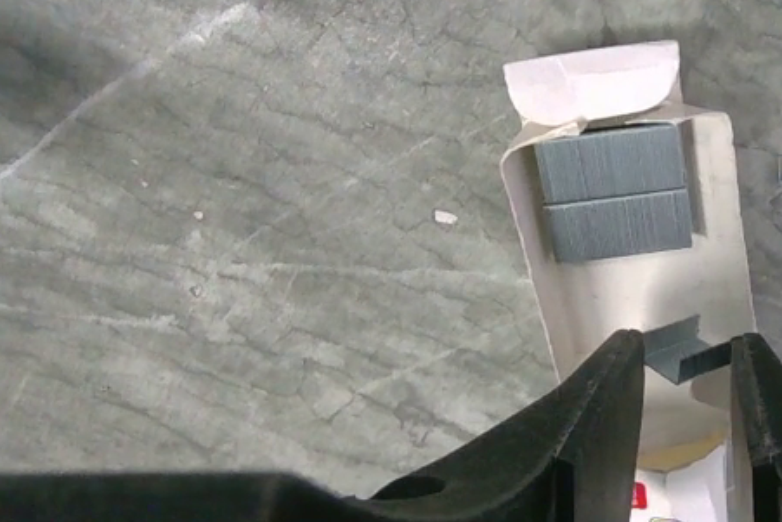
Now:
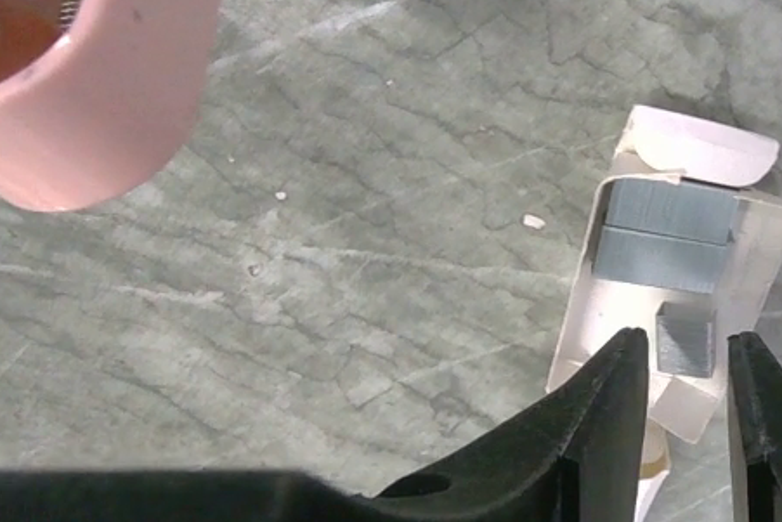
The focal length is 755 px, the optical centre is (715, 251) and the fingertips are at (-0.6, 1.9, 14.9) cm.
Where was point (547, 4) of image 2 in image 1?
out of view
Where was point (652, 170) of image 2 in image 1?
[548, 129]
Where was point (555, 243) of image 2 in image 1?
[473, 238]
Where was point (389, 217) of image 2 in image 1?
[303, 227]
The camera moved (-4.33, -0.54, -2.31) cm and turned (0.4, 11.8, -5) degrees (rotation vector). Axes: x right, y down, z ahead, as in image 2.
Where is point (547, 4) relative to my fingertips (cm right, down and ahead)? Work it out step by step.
Match in image 1: out of view, so can't triangulate
Depth: about 13.5 cm
Right of the camera = (x - centre x) * depth / focal length = (547 - 715) * 13.5 / 755 = -3.0 cm
Down from the camera = (y - centre y) * depth / focal length = (4 - 251) * 13.5 / 755 = -4.4 cm
From the fingertips = (right, down, depth) - fingertips = (-3.0, -4.4, 13.5) - (-0.6, 1.9, 14.9) = (-2.4, -6.3, -1.4) cm
Would closing now pinch that exact spot? no
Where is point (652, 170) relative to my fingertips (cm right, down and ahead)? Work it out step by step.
Match in image 1: (548, 129)
Lens distortion: small
With the camera's turn undone = (548, 129) rotated by (-0.4, -11.8, 5) degrees = (387, 104)
Shift in x = 387 - 652 = -265 px
Pixels from centre = 387 - 715 = -328 px
Depth = (focal length * move right - pixels from centre * move ahead) / shift = (755 * (-4.33) - (-328) * (-2.31)) / (-265) = (-3269.15 - 757.68) / (-265) = -4026.83 / (-265) = 15.2 cm
Right of the camera = (x - centre x) * depth / focal length = (652 - 715) * 15.2 / 755 = -1.3 cm
Down from the camera = (y - centre y) * depth / focal length = (170 - 251) * 15.2 / 755 = -1.6 cm
From the fingertips = (right, down, depth) - fingertips = (-1.3, -1.6, 15.2) - (-0.6, 1.9, 14.9) = (-0.7, -3.5, 0.3) cm
Would closing now pinch that exact spot? no
